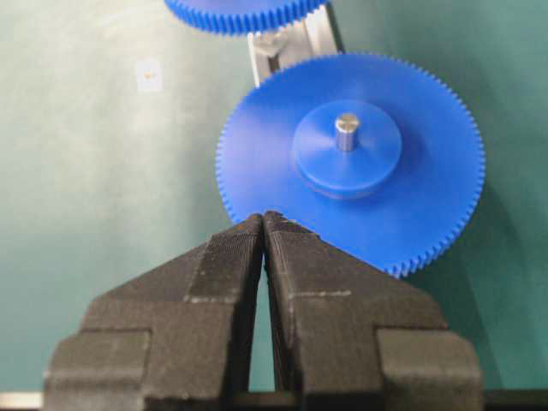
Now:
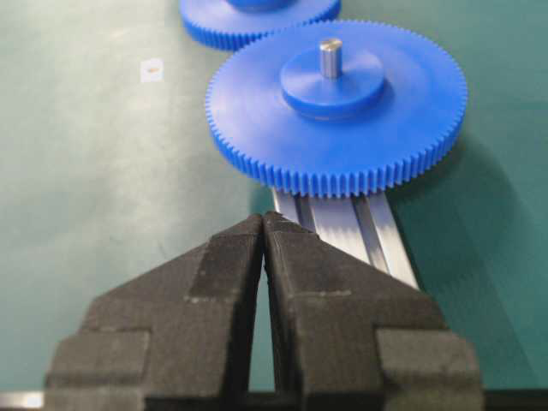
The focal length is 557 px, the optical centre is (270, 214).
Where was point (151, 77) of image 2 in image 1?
[150, 86]
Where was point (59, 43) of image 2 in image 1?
[44, 31]
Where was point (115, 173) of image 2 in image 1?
[121, 214]
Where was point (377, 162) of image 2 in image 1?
[391, 258]
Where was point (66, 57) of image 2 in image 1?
[54, 52]
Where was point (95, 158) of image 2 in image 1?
[99, 194]
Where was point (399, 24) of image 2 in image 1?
[414, 21]
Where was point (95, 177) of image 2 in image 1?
[101, 219]
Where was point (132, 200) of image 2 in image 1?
[141, 250]
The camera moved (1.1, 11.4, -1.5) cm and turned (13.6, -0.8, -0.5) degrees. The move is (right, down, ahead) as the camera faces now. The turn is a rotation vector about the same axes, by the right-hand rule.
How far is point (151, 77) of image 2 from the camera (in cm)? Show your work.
Same point in image 1: (150, 86)
Lens distortion: small
Without the rotation = (150, 86) rotated by (-13.6, 0.8, 0.5) degrees = (162, 220)
Shift in y = 220 - 77 = 143 px
Pixels from centre = 220 - 214 = 6 px
Depth = (focal length * move down - pixels from centre * move ahead) / shift = (557 * 11.4 - 6 * (-1.5)) / 143 = (6349.8 - (-9)) / 143 = 6358.8 / 143 = 44.5 cm
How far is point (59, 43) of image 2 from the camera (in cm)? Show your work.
Same point in image 1: (44, 31)
Lens distortion: small
Without the rotation = (44, 31) rotated by (-13.6, 0.8, 0.5) degrees = (64, 168)
Shift in y = 168 - 43 = 125 px
Pixels from centre = 168 - 214 = -46 px
Depth = (focal length * move down - pixels from centre * move ahead) / shift = (557 * 11.4 - (-46) * (-1.5)) / 125 = (6349.8 - 69) / 125 = 6280.8 / 125 = 50.2 cm
